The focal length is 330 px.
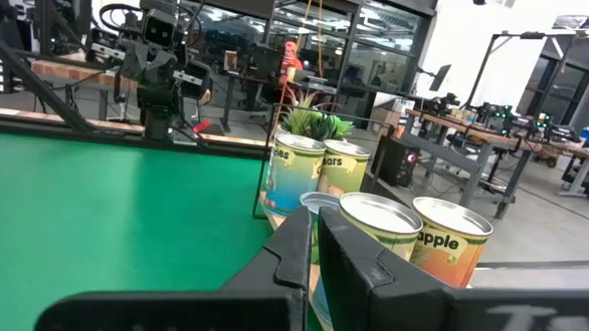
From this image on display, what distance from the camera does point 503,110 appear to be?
3054 mm

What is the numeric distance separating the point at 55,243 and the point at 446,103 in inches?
145.53

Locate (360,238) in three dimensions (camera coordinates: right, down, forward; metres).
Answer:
(0.016, 0.018, 0.080)

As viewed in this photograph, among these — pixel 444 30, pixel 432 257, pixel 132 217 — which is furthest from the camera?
pixel 444 30

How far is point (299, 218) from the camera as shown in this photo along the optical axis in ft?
0.304

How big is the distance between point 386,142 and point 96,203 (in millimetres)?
3644

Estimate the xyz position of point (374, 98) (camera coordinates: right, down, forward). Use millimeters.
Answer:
(1314, -1099, 5409)

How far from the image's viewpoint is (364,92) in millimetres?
5394

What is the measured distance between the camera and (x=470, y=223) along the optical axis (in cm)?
28.5

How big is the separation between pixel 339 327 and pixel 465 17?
20.779ft

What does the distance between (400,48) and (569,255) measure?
396.5 centimetres

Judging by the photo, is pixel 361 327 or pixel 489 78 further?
pixel 489 78

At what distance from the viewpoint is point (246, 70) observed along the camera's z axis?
4.663 m

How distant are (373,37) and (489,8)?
1.795 metres

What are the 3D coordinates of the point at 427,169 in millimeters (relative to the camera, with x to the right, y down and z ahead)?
(1710, 47, 4203)

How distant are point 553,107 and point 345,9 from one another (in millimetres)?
3618

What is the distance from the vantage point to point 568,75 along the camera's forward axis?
5072 mm

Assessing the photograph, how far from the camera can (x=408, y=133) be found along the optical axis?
143.90 inches

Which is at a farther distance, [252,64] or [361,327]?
[252,64]

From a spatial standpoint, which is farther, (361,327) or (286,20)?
(286,20)

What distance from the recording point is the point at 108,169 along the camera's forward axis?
0.567m

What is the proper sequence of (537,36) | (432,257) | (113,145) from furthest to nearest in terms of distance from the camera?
1. (537,36)
2. (113,145)
3. (432,257)

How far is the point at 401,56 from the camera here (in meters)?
5.564
